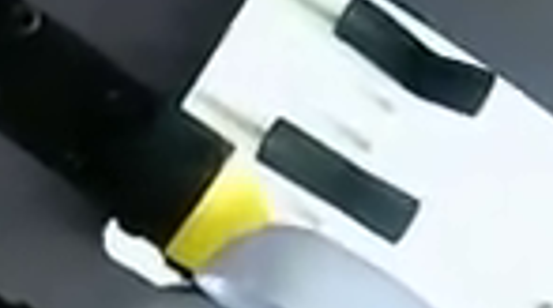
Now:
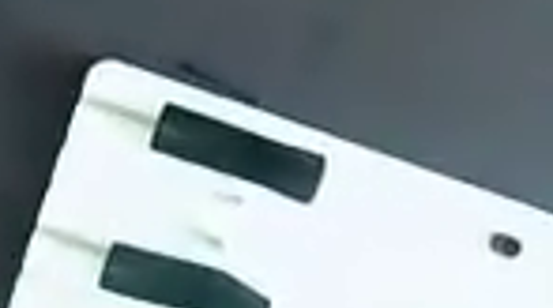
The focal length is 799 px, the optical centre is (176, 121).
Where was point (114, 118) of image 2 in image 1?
[292, 2]
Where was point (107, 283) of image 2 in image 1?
[263, 157]
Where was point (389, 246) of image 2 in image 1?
[519, 181]
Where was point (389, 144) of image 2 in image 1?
[530, 86]
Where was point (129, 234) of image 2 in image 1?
[290, 116]
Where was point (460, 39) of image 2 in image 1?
out of view
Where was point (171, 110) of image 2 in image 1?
[359, 1]
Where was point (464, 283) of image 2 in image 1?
out of view
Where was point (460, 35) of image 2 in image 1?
out of view
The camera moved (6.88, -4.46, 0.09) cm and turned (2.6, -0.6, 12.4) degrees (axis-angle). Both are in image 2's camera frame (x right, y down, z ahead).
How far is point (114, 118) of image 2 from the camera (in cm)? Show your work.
Match in image 1: (292, 2)
Lens distortion: small
With the camera's turn undone = (292, 2) rotated by (-2.6, 0.6, -12.4) degrees = (275, 16)
Parallax in x = 275 − 114 = 161 px
Pixels from centre = 275 − 176 = 99 px
Depth = (focal length × move right − pixels from centre × move ahead) / parallax = (799 × 6.88 − 99 × 0.09) / 161 = (5497.12 − 8.91) / 161 = 5488.21 / 161 = 34.1 cm
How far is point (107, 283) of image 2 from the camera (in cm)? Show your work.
Match in image 1: (263, 157)
Lens distortion: small
With the camera's turn undone = (263, 157) rotated by (-2.6, 0.6, -12.4) degrees = (281, 173)
Parallax in x = 281 − 107 = 174 px
Pixels from centre = 281 − 176 = 105 px
Depth = (focal length × move right − pixels from centre × move ahead) / parallax = (799 × 6.88 − 105 × 0.09) / 174 = (5497.12 − 9.45) / 174 = 5487.67 / 174 = 31.5 cm
